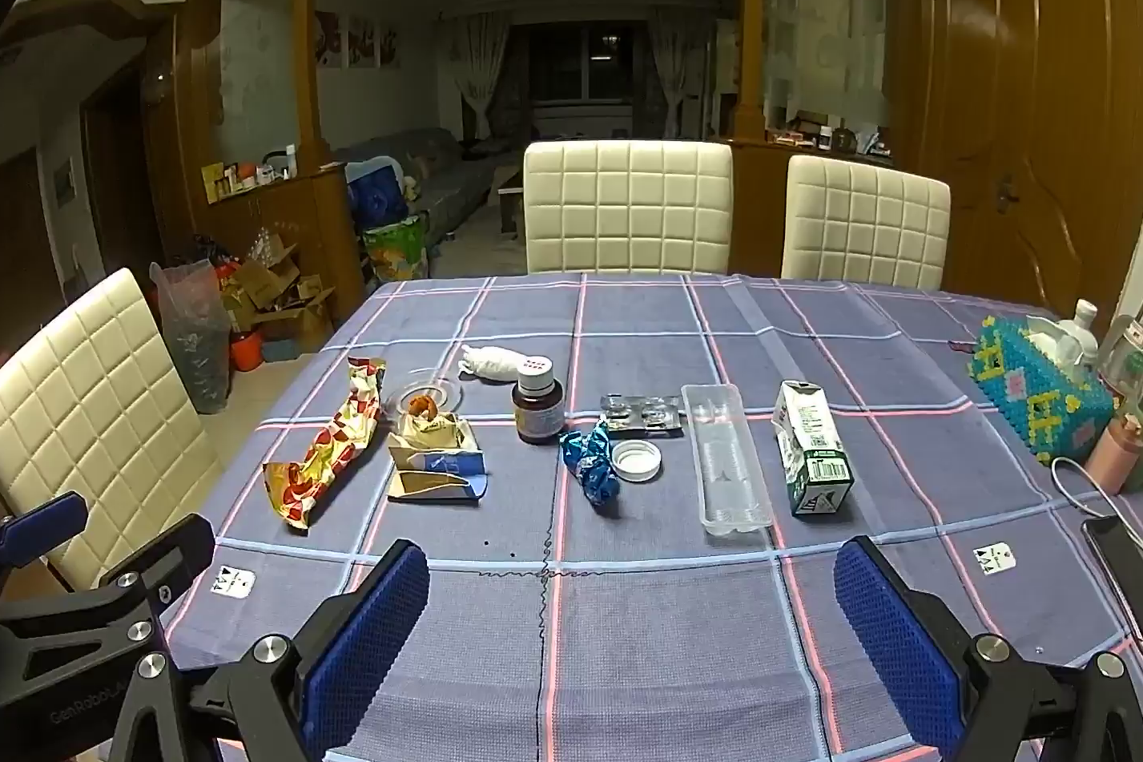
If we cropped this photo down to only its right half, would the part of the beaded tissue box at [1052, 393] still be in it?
yes
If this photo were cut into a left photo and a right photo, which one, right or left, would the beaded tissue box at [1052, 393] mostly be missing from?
left
